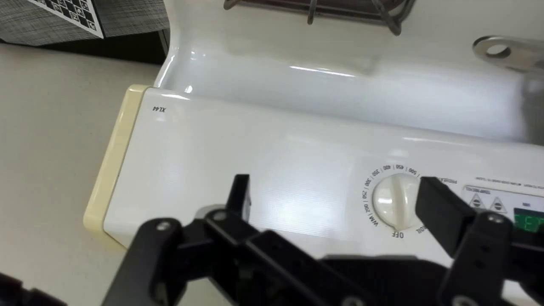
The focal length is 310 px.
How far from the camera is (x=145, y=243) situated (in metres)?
0.098

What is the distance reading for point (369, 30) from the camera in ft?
1.276

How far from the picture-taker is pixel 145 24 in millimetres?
628

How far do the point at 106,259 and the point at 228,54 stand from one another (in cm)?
37.0

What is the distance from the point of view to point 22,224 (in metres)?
0.515

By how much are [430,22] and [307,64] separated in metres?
0.155

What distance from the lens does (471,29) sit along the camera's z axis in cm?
36.6

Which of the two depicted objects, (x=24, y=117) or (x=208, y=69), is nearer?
(x=208, y=69)

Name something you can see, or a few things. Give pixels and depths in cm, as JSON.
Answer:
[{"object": "knob", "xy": [395, 199], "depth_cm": 29.2}]

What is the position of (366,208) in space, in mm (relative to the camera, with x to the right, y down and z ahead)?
(88, 52, 299)

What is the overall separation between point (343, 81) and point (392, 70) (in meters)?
0.067

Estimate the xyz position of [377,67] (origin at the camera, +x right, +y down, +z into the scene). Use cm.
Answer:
(13.9, -11.7, 42.1)

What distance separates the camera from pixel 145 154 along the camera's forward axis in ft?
1.023

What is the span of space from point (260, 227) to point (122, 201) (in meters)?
0.134

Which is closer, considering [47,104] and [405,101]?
[405,101]

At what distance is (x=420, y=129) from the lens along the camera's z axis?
0.327 meters

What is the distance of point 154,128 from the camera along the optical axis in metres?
0.320

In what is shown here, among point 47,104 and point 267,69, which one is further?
point 47,104
